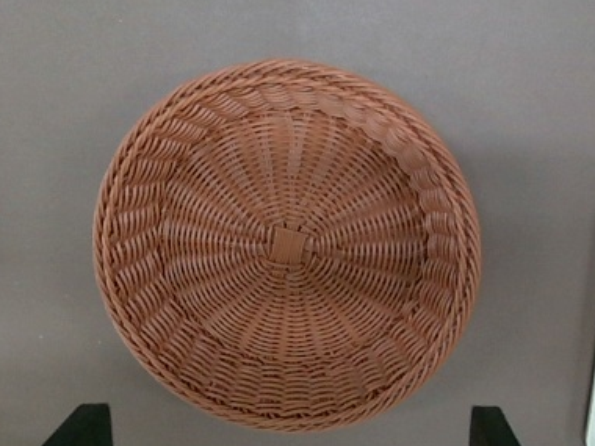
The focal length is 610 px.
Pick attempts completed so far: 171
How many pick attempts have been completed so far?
171 pick attempts
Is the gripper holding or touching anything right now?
No, the gripper's two dark fingers are apart with nothing held between them.
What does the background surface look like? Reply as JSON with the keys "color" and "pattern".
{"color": "grey", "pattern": "plain"}
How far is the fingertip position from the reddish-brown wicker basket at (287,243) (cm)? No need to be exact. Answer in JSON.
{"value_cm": 34}
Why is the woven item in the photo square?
It isn't square; the woven item is round.
